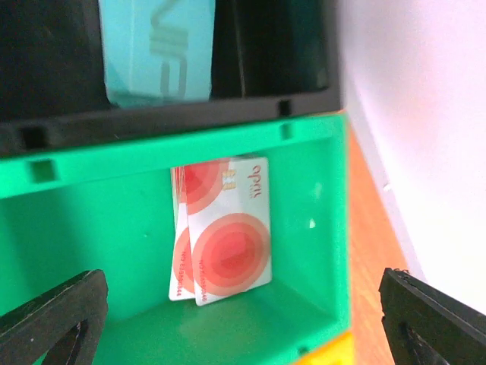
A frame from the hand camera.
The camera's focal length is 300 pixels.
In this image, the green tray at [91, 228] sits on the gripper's left.
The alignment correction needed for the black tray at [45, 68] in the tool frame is 9.6 centimeters to the left and 5.8 centimeters up.
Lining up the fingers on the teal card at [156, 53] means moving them 4.5 centimeters to the left and 6.4 centimeters up.
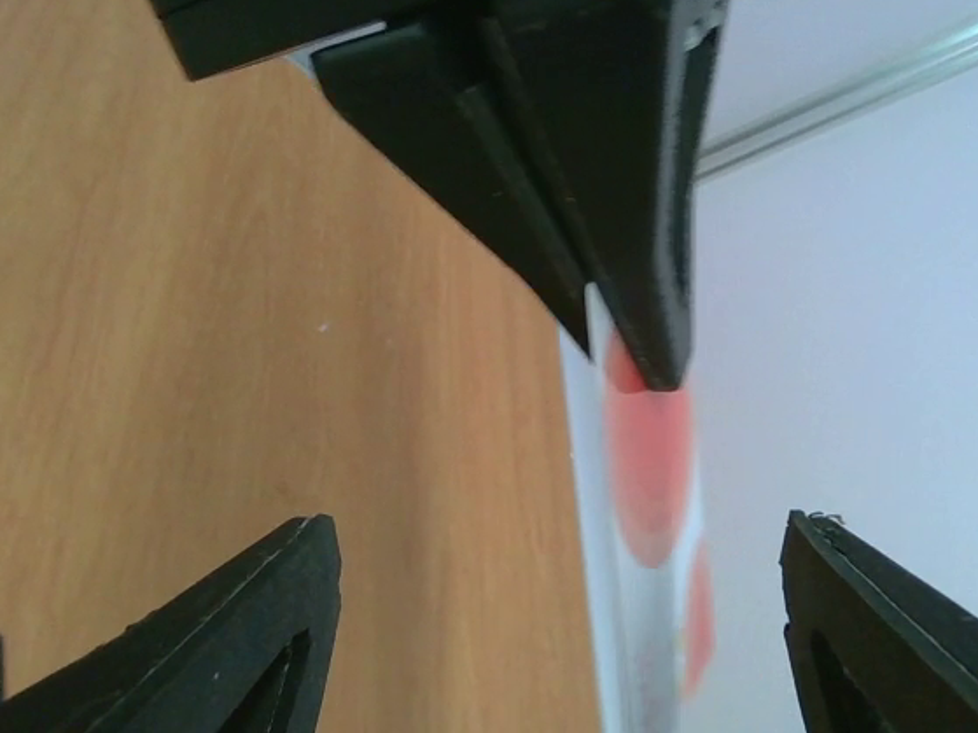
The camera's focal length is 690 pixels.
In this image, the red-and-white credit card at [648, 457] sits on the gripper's right.
